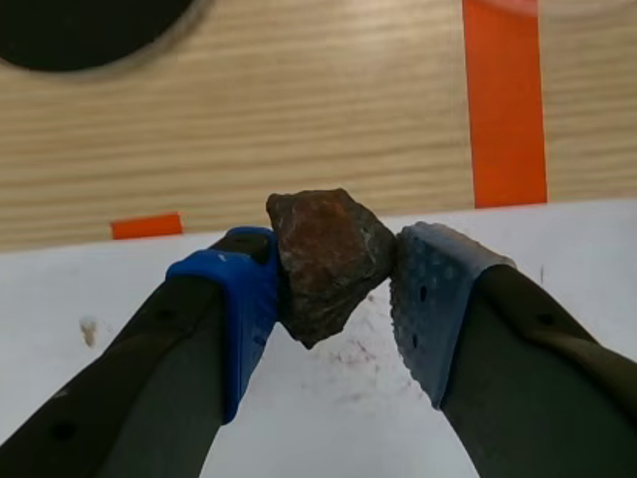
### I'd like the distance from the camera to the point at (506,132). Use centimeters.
17 cm.

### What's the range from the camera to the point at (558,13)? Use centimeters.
17 cm.

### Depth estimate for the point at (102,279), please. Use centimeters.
17 cm.

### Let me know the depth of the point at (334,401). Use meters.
0.18 m.

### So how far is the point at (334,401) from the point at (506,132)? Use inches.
4 in.

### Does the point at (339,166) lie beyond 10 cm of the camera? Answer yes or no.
Yes.

